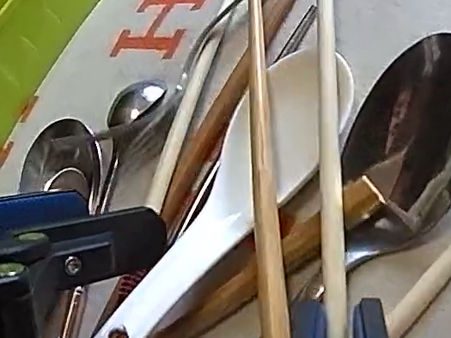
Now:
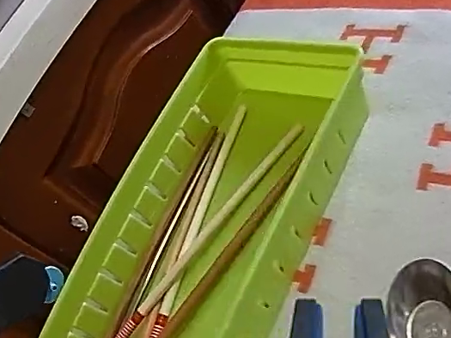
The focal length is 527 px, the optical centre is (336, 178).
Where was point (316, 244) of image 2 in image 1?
[21, 122]
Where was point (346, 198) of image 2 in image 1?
[53, 74]
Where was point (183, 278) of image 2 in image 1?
out of view
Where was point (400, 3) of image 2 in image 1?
out of view
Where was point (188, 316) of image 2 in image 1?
out of view
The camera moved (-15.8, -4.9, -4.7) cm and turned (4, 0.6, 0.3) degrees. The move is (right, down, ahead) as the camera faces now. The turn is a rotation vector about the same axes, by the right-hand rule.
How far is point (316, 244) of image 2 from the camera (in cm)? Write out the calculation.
In image 1: (21, 122)
Lens distortion: too large to triangulate
Estimated depth ≈ 28.9 cm
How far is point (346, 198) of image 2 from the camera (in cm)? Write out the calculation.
In image 1: (53, 74)
Lens distortion: too large to triangulate
Estimated depth ≈ 29.9 cm
